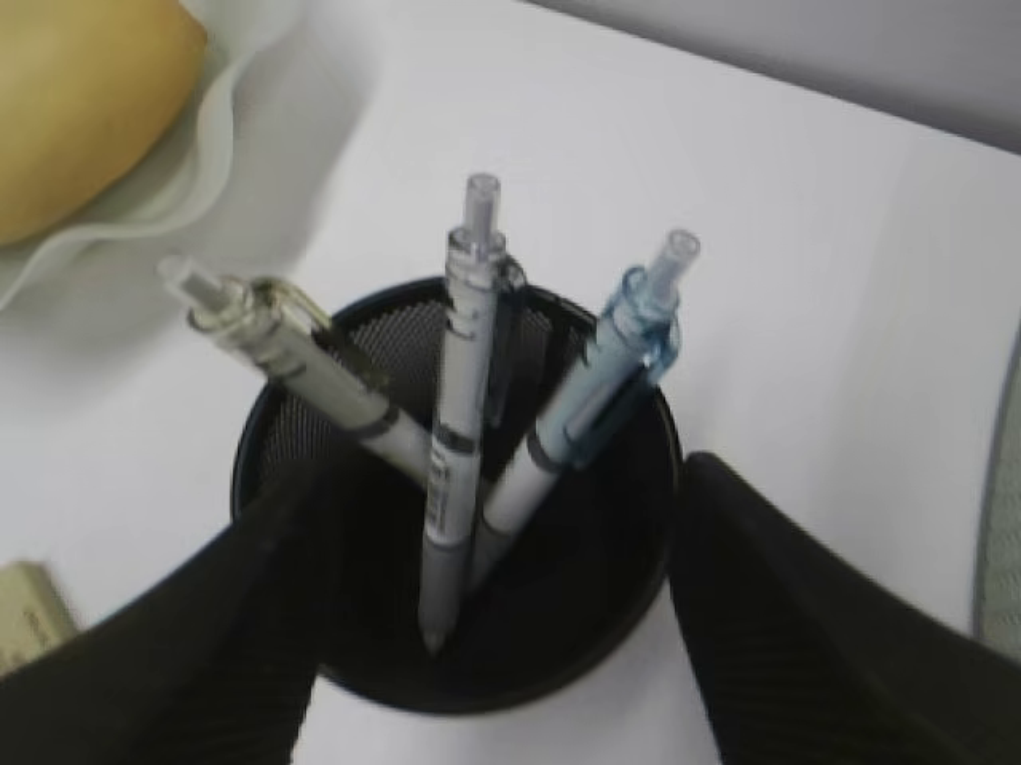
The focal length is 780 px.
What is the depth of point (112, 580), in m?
0.236
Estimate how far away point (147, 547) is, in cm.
23.8
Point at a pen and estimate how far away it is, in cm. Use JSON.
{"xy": [632, 346], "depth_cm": 13.4}
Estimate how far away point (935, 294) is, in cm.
25.6
